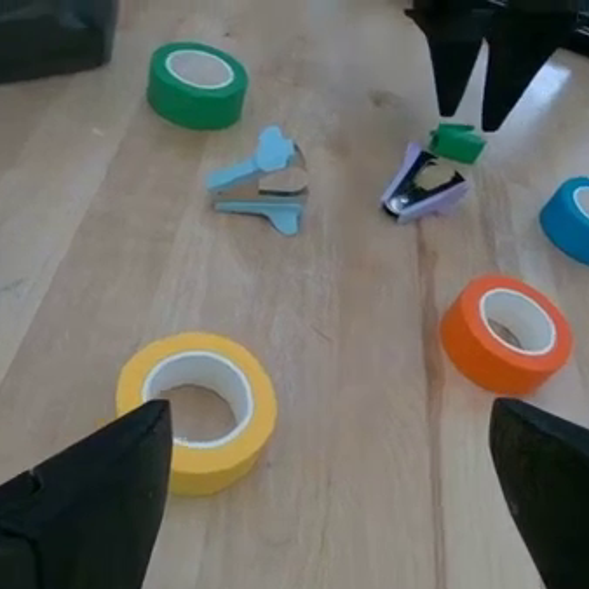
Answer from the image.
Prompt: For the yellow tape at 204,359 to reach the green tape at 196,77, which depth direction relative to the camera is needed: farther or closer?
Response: farther

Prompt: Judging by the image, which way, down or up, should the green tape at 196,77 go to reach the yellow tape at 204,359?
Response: down

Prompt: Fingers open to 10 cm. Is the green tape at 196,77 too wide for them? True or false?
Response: false

